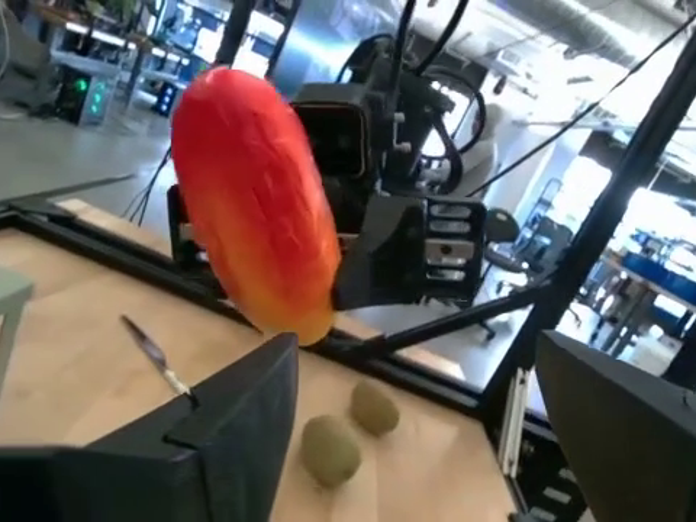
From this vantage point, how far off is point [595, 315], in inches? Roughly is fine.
189 inches.
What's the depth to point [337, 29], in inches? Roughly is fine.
42 inches.
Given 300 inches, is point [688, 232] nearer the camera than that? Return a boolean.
True
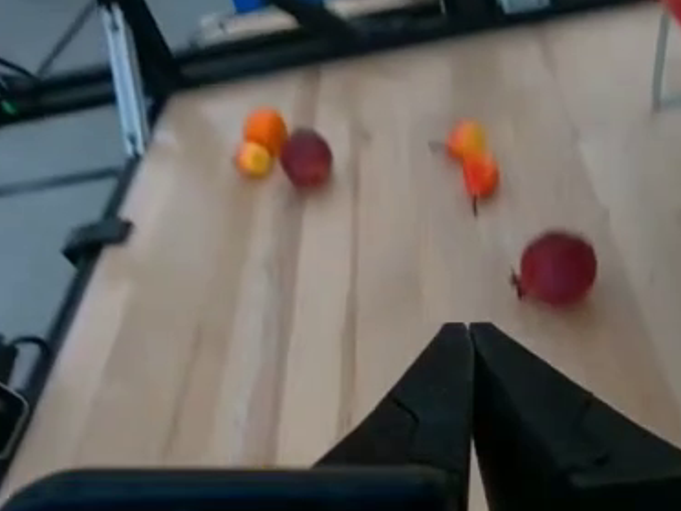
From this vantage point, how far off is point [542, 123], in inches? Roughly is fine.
20 inches.
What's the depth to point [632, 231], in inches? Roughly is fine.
16 inches.
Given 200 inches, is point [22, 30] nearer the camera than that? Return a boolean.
True
